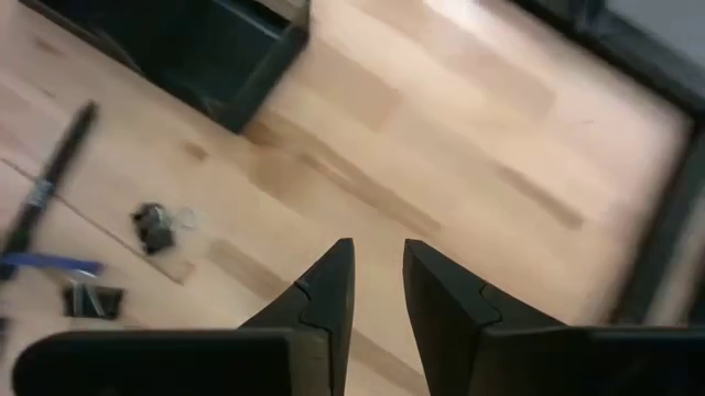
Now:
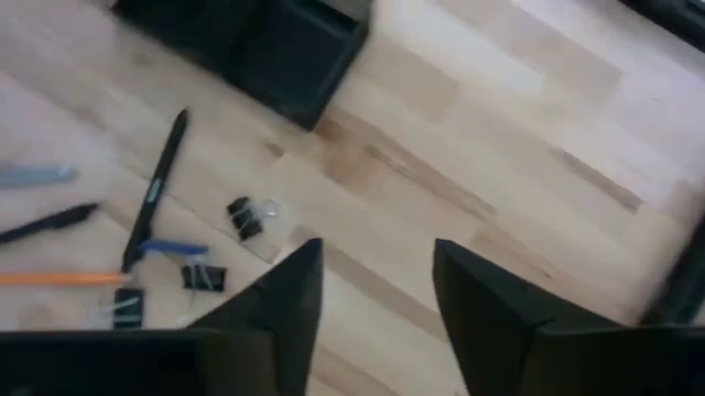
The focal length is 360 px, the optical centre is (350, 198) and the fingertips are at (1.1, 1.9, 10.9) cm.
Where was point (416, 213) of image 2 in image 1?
[355, 228]
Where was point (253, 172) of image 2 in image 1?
[169, 177]
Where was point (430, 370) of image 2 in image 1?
out of view
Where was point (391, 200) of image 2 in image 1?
[327, 213]
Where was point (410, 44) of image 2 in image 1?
[348, 51]
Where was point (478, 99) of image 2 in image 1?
[420, 110]
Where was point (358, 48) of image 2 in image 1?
[295, 52]
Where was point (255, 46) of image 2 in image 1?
[180, 41]
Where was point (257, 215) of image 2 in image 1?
[169, 226]
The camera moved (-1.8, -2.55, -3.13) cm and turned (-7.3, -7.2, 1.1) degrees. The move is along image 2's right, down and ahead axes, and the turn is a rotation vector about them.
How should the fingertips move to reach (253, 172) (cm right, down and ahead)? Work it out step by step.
Match in image 1: (169, 177)
Lens distortion: small
With the camera's turn undone = (169, 177) rotated by (7.3, 7.2, -1.1) degrees = (220, 136)
Shift in y = 136 - 172 = -36 px
Pixels from centre = 136 - 198 = -62 px
Depth = (focal length * move down - pixels from centre * move ahead) / shift = (360 * (-2.55) - (-62) * (-3.13)) / (-36) = (-918 - 194.06) / (-36) = -1112.06 / (-36) = 30.9 cm
Right of the camera = (x - centre x) * depth / focal length = (253 - 350) * 30.9 / 360 = -8.3 cm
Down from the camera = (y - centre y) * depth / focal length = (172 - 198) * 30.9 / 360 = -2.2 cm
From the fingertips = (right, down, depth) - fingertips = (-8.3, -2.2, 30.9) - (1.1, 1.9, 10.9) = (-9.4, -4.1, 20.0) cm
Is that point where the fingertips would close? no
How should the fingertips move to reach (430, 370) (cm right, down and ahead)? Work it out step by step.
Match in image 1: out of view, so can't triangulate
Depth ≈ 29.1 cm
Right of the camera = (x - centre x) * depth / focal length = (430 - 350) * 29.1 / 360 = 6.5 cm
Down from the camera = (y - centre y) * depth / focal length = (370 - 198) * 29.1 / 360 = 13.9 cm
From the fingertips = (right, down, depth) - fingertips = (6.5, 13.9, 29.1) - (1.1, 1.9, 10.9) = (5.4, 12.0, 18.2) cm
Is that point where the fingertips would close? no
